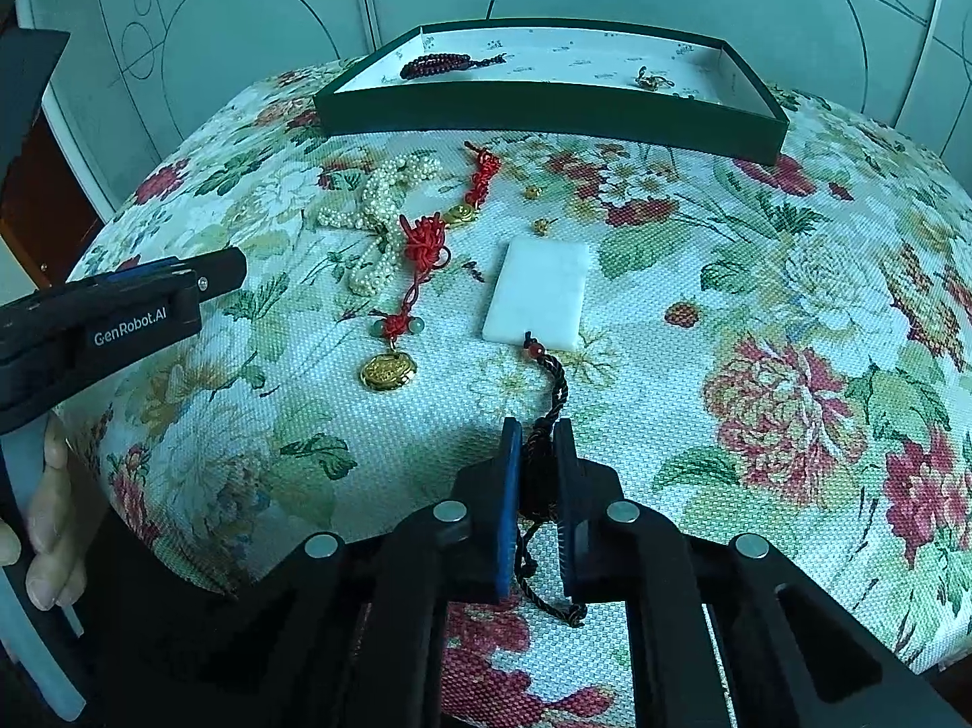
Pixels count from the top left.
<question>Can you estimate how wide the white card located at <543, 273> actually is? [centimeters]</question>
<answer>3.5 cm</answer>
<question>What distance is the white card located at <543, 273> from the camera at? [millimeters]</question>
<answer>171 mm</answer>
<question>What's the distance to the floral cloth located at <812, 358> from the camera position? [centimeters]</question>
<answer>14.6 cm</answer>
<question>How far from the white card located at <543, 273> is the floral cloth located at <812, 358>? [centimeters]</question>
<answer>12.1 cm</answer>
